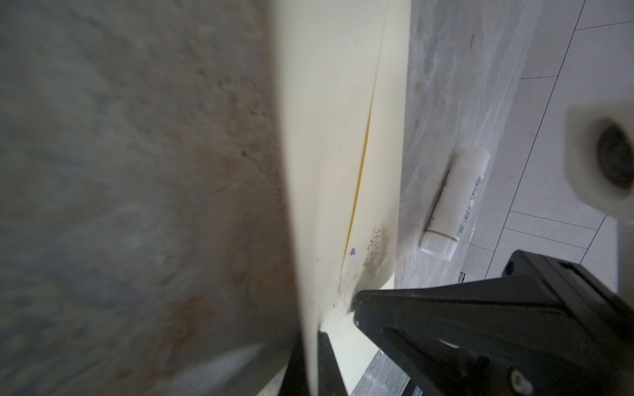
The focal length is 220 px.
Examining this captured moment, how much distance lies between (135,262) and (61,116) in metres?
0.03

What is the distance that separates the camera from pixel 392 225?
0.427ft

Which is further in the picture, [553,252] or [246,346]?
[553,252]

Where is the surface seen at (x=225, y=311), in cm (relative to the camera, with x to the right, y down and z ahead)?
(-2.3, 2.7, 6.3)

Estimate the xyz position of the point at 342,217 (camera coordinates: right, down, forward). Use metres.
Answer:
(0.015, 0.003, 0.090)

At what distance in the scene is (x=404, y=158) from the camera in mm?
123

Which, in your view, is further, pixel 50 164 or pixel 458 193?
pixel 458 193

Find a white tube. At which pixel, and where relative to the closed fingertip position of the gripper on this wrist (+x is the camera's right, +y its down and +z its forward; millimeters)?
(452, 202), offset (125, -58, 92)

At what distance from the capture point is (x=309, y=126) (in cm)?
6.6

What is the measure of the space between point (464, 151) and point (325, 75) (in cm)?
19.1

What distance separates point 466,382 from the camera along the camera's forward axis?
106 millimetres

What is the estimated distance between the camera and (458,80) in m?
0.15

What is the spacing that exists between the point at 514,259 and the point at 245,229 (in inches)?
5.47

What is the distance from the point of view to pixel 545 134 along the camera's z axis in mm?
415

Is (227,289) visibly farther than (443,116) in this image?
No

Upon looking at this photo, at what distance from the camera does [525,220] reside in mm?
469

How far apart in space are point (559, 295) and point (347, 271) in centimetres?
8.1

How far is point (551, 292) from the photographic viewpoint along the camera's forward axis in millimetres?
88
